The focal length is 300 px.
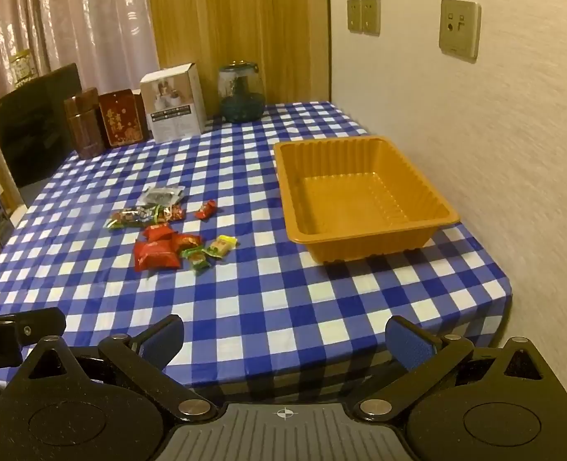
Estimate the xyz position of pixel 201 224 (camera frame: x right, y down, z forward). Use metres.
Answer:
(-0.128, -0.010, 0.474)

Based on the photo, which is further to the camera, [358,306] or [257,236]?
[257,236]

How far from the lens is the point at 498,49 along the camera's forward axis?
0.894ft

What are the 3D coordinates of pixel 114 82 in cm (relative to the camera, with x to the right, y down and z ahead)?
(-95.3, -85.0, 142.2)

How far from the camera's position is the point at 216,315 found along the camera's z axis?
337 mm

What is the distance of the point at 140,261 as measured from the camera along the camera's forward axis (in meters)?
0.386

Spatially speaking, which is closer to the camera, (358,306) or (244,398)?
(244,398)

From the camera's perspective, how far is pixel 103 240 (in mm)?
463

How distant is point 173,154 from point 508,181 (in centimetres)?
68.1

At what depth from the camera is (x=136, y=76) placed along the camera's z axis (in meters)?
1.455

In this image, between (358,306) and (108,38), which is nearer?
(358,306)

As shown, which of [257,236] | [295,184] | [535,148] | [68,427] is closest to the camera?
[68,427]

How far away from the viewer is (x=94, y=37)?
121.8 centimetres

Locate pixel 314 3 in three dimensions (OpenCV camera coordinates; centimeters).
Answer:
(8.8, -66.3, 72.6)

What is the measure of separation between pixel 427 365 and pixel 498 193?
385mm

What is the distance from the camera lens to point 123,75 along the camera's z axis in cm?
142.5

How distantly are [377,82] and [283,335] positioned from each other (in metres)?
0.576

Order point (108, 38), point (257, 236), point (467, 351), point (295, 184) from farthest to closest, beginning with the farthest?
point (108, 38) → point (295, 184) → point (257, 236) → point (467, 351)

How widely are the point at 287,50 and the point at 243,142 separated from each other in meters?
0.356

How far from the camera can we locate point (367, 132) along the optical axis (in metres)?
0.725

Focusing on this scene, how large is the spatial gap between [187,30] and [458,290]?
884mm

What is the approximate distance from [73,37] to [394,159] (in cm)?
180.8

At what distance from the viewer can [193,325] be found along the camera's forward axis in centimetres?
32.7
